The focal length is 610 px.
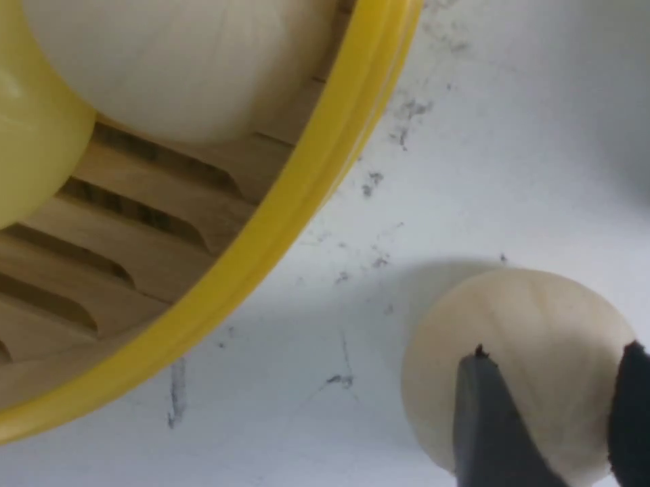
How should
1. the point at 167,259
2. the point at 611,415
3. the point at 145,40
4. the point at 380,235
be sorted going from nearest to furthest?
the point at 145,40 < the point at 611,415 < the point at 167,259 < the point at 380,235

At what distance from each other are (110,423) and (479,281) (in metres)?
0.11

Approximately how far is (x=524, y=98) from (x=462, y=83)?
0.01 metres

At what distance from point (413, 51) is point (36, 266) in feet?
0.33

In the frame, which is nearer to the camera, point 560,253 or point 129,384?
point 129,384

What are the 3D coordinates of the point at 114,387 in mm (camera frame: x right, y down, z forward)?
(-36, 25, 104)

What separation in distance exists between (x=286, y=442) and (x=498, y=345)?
0.242ft

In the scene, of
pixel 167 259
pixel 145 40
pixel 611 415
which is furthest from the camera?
pixel 167 259

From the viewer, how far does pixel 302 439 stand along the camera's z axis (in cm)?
17.2

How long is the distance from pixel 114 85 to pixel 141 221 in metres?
0.04

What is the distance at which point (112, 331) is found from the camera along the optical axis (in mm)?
139

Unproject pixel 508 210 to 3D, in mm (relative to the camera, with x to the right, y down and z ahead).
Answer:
(45, -8, 153)

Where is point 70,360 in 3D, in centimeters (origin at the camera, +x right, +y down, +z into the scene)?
(-5.6, 2.6, 13.4)

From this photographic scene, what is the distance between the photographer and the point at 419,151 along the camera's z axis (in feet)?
0.50

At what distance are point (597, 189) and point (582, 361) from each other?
0.05m

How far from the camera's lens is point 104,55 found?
0.308 feet

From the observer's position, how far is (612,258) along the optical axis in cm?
15.3

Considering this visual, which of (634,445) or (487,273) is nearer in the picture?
(634,445)

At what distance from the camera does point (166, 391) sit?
0.566ft

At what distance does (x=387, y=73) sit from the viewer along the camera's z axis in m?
0.09

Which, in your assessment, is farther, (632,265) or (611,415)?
(632,265)

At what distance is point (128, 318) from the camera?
138 mm

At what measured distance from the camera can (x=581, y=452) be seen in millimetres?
119
